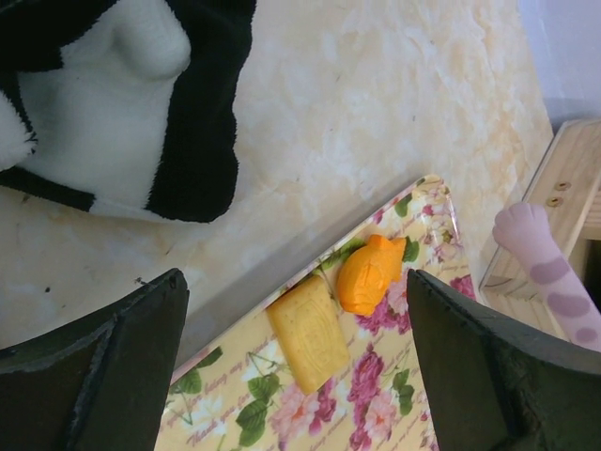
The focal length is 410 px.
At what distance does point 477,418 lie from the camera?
3.58 inches

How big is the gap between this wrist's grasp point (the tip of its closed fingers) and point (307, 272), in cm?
7.1

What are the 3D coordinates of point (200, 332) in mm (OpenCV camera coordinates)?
(-46, 49, 187)

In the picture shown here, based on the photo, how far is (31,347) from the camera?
7.9 centimetres

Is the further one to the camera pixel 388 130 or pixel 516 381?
pixel 388 130

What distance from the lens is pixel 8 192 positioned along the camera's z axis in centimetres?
13.8

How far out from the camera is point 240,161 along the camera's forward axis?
0.195 metres

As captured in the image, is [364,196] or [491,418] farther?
[364,196]

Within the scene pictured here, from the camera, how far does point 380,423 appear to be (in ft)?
0.872

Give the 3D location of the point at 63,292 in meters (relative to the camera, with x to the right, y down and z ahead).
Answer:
(-0.089, 0.025, 0.150)

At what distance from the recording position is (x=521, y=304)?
32.7cm

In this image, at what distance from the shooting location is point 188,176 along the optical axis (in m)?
0.156

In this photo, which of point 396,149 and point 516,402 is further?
point 396,149

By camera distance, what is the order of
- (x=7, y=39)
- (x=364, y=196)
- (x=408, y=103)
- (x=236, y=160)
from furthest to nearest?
(x=408, y=103), (x=364, y=196), (x=236, y=160), (x=7, y=39)

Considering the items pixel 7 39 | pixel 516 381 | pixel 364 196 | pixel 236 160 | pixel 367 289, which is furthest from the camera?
pixel 364 196

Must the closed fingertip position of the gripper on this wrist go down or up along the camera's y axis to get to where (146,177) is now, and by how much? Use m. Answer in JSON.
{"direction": "up", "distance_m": 0.037}

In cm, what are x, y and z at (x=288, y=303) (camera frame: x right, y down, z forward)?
(-0.6, 3.9, 20.5)

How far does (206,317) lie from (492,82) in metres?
0.305

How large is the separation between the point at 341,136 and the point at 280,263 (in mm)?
82

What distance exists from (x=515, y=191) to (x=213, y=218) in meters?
0.319

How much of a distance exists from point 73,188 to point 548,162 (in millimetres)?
427

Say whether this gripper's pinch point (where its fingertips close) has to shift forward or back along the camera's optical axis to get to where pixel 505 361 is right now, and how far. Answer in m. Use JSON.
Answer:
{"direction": "back", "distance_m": 0.071}

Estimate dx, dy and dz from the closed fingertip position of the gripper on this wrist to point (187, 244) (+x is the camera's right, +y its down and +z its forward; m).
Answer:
(-0.049, -0.011, 0.031)

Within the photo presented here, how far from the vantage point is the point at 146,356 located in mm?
108

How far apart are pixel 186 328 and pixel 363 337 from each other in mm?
116

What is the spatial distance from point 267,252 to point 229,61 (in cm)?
9.2

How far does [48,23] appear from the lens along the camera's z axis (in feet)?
0.347
